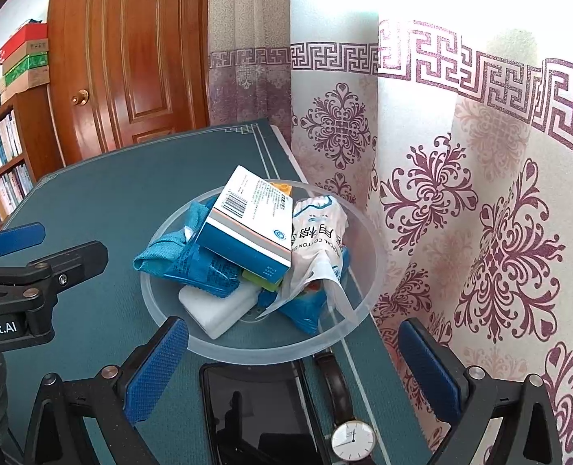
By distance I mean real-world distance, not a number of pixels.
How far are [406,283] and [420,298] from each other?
1.40 inches

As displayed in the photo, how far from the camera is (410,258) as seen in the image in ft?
0.735

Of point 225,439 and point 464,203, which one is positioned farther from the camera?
point 464,203

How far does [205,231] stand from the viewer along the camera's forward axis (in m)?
0.148

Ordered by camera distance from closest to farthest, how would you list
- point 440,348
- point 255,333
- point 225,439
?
1. point 440,348
2. point 225,439
3. point 255,333

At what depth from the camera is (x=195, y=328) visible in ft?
0.619

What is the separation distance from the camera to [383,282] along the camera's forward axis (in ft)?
0.620

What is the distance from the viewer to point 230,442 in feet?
0.392

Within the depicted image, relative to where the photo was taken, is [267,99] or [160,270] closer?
[160,270]

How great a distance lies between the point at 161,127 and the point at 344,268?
3.254ft

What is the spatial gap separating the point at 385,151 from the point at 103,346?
0.990 feet

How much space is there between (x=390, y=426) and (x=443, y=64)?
0.257 meters

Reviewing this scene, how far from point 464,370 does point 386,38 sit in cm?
20.0

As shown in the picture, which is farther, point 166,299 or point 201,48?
point 201,48

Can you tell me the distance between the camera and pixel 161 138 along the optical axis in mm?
579

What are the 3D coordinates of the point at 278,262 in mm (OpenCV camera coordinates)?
(-5, 19, 160)

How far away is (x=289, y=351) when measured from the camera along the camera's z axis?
145mm

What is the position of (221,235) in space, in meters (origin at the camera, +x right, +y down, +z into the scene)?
(-0.040, 0.002, 0.149)

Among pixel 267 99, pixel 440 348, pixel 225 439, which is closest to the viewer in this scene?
pixel 440 348

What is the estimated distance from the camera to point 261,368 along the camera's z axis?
0.162 m

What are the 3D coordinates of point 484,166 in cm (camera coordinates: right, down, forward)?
(17.8, -6.2, 16.8)

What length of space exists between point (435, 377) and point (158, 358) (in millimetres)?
99

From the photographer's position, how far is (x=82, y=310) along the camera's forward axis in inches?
7.74
